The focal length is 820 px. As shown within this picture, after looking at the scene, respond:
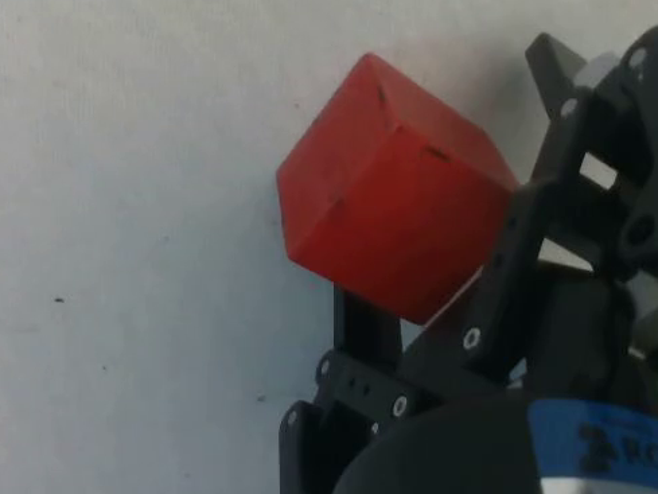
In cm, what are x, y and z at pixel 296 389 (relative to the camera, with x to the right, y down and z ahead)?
(-1.2, 5.5, 31.2)

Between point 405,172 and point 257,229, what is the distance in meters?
0.075

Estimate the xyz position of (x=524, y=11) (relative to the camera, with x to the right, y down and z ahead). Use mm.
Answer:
(57, -68, 241)

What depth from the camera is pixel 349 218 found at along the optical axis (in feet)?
0.708

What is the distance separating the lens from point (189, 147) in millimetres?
252

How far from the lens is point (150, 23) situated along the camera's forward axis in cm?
23.1

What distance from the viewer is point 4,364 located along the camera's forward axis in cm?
28.8

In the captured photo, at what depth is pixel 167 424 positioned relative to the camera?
0.314 meters

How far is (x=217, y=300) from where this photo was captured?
28.5 centimetres

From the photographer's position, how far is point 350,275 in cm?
22.5

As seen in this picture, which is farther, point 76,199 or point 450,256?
point 76,199

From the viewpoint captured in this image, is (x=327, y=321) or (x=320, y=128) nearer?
(x=320, y=128)

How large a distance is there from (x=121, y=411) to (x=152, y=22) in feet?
0.485

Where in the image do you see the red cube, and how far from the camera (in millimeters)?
[386, 205], 215 millimeters

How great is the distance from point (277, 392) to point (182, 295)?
5.8 cm

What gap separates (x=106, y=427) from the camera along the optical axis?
311 mm

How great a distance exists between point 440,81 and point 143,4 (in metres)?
0.088

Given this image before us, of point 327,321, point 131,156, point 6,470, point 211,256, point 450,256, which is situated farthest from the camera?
point 6,470
